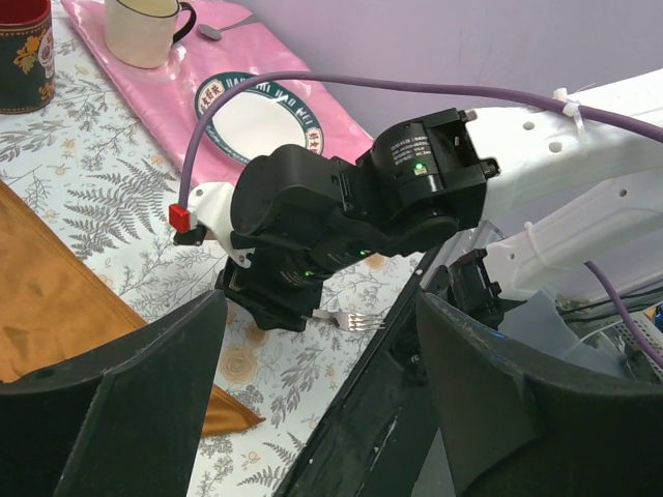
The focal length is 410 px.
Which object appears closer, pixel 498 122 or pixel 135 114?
pixel 498 122

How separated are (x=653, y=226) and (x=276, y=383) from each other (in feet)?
1.268

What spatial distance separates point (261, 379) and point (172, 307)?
0.122m

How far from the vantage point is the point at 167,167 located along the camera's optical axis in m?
0.514

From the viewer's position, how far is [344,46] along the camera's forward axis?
0.726 metres

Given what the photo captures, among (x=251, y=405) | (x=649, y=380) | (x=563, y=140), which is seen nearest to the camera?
(x=563, y=140)

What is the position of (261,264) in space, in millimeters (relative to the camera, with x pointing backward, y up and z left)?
(-360, -11, 55)

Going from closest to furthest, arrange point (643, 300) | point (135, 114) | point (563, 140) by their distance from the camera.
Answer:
1. point (563, 140)
2. point (135, 114)
3. point (643, 300)

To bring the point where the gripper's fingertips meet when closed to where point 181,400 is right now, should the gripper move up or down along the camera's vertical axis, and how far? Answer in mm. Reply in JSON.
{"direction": "down", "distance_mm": 21}

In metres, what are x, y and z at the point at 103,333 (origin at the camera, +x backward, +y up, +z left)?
(-0.383, -0.078, 0.210)

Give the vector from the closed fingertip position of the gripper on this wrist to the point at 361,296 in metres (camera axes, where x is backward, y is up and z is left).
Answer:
(-0.404, -0.042, -0.052)

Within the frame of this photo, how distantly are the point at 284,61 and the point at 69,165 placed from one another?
0.427 m

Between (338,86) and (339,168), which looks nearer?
(339,168)

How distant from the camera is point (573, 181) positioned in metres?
0.268

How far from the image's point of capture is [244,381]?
1.397ft

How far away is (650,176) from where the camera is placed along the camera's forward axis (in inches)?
13.09

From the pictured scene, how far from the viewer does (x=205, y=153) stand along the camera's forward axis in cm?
53.3

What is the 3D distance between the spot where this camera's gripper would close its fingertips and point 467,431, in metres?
0.068

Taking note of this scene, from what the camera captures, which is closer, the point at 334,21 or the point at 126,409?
the point at 126,409

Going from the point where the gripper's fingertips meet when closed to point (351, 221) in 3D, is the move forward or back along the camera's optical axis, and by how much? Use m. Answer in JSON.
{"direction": "forward", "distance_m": 0.121}

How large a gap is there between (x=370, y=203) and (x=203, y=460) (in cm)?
28.3

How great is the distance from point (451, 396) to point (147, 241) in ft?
1.368

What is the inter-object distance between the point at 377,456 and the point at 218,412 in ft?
0.621

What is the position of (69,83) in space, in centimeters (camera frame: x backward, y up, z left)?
(-50.9, 21.4, 32.2)

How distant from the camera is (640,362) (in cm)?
76.4

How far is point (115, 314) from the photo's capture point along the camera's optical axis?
398 mm

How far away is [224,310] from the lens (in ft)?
0.506
